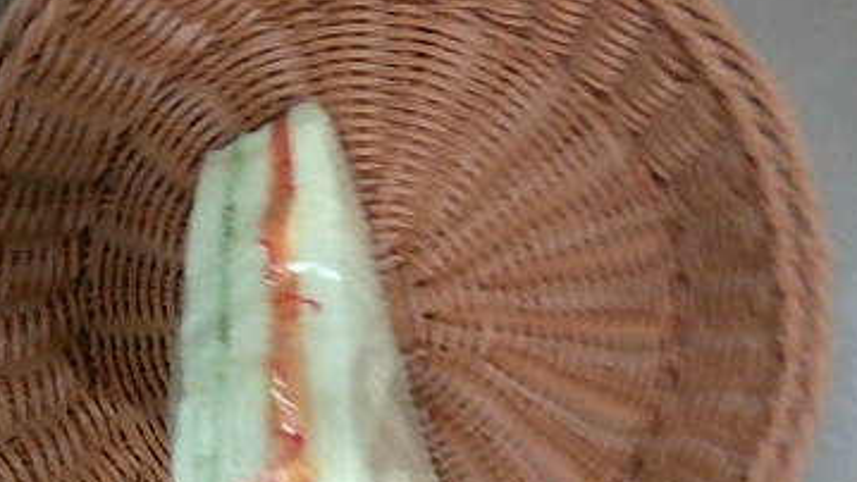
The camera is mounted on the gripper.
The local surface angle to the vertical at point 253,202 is 42 deg.
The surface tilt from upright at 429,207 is 87 deg.
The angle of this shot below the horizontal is 86 deg.
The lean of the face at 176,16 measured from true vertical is 29 deg.
